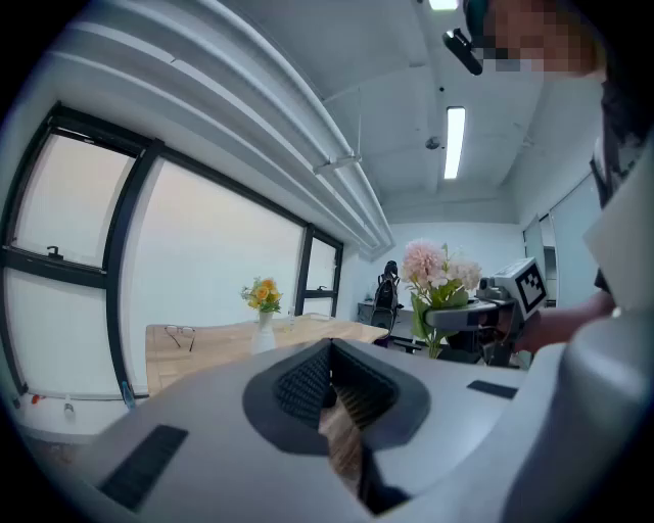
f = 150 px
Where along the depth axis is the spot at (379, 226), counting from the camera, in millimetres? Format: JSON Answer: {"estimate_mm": 2299}
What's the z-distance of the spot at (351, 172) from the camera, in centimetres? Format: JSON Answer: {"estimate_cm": 113.4}
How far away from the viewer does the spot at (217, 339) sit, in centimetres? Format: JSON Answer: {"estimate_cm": 56.1}
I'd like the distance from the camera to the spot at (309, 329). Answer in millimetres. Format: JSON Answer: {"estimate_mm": 982}
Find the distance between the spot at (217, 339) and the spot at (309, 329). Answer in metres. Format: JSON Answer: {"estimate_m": 0.571}
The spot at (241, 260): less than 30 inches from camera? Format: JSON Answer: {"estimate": false}
